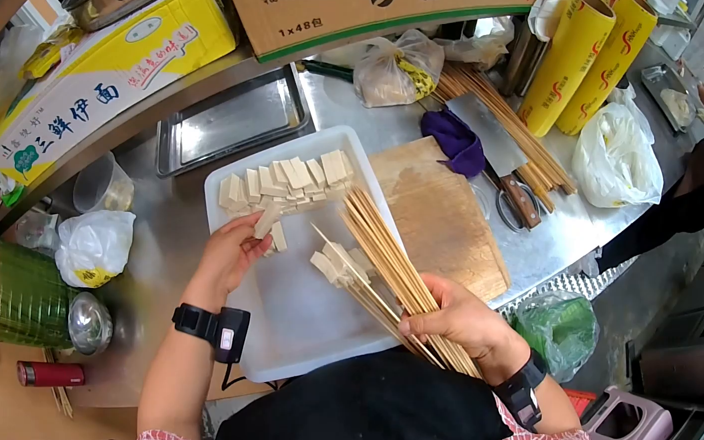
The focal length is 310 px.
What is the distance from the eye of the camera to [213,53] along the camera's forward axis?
1.137 ft

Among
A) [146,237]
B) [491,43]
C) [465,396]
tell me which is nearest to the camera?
[465,396]

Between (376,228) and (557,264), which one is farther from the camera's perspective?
(557,264)

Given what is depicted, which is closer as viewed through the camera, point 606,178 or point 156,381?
point 156,381

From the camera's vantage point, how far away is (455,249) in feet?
1.721

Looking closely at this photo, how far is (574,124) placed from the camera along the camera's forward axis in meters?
0.597

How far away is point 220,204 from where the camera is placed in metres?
0.475

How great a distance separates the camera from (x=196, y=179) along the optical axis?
63.2 cm

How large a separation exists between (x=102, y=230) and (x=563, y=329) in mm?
1613

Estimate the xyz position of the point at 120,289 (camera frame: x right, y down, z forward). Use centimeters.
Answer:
(-54.5, 17.2, 56.8)

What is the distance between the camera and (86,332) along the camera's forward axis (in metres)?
0.489

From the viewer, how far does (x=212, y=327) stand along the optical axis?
1.059 ft

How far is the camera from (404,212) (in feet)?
1.799

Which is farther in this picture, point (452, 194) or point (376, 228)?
point (452, 194)

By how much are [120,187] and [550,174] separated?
1045 millimetres

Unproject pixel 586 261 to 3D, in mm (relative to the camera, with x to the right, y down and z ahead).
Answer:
(562, 102, 575)

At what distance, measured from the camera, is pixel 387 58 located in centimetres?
63.2

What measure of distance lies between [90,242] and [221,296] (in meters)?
0.386

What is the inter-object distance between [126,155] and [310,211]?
57.7cm

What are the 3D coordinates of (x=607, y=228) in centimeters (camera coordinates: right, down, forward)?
(61.0, 2.5, 54.7)

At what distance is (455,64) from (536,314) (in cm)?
89.3

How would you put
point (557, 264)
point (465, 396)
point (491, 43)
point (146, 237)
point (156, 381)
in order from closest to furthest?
point (465, 396)
point (156, 381)
point (491, 43)
point (557, 264)
point (146, 237)

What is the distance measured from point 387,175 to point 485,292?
0.920 feet
